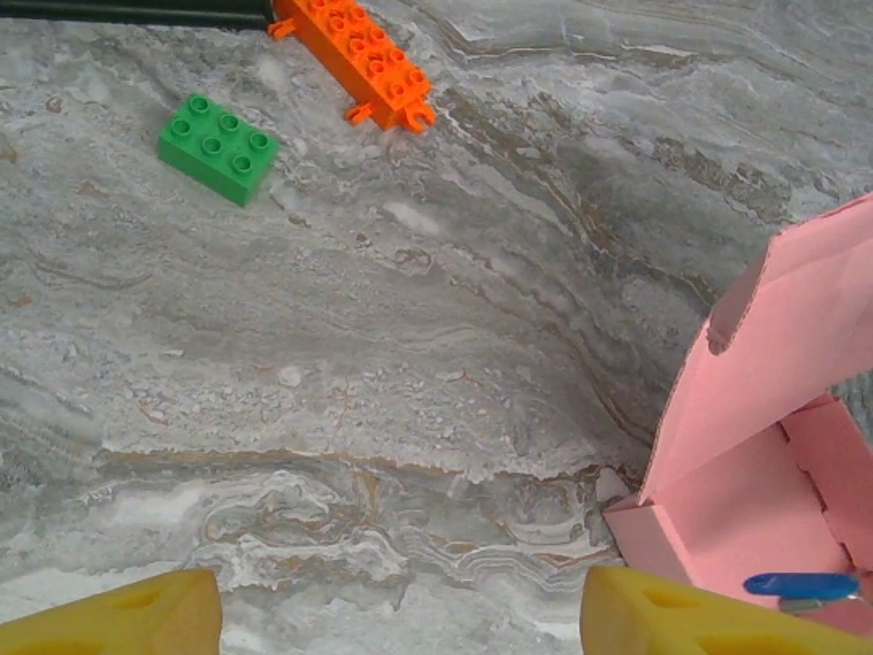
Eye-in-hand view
What's the depth to the studded orange plastic brick seen at 315,10?
13.4 inches
How far apart are the studded orange plastic brick seen at 315,10 and the green brick seen at 208,144 in real space, point to point?
4.2 inches
To grasp the green brick seen at 208,144, what opening width is needed?
1.9 inches
